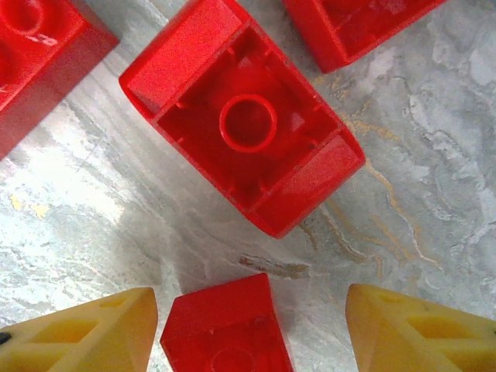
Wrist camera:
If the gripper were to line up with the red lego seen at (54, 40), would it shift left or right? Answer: Left.
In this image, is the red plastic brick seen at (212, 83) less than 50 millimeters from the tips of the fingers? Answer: No.
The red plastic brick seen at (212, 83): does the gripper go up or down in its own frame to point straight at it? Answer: Up.
